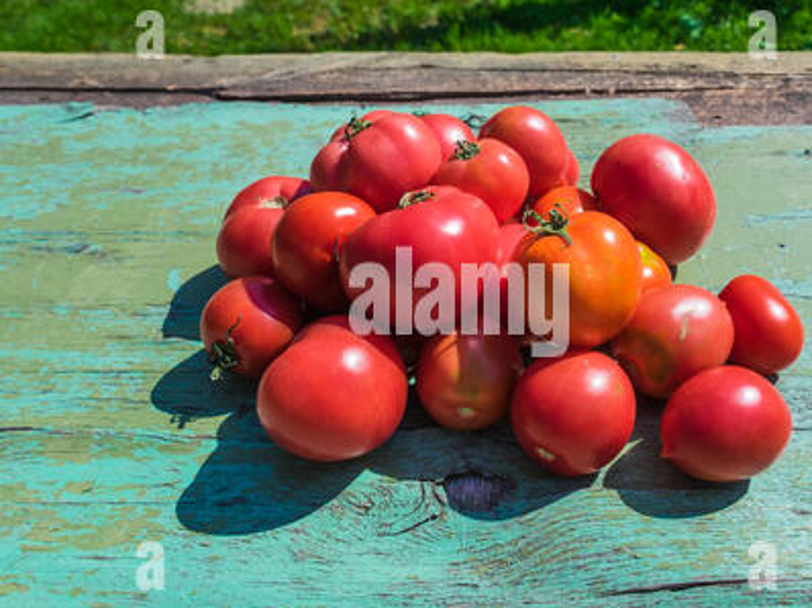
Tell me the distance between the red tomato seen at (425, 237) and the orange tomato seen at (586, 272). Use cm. 7.9 cm
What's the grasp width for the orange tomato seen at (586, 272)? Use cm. 6.5 cm
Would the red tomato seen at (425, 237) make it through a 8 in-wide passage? yes
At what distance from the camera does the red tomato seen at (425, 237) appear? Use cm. 57.8 cm
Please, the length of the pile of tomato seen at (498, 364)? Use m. 0.300 m
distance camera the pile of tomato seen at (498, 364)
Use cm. 60.0 cm
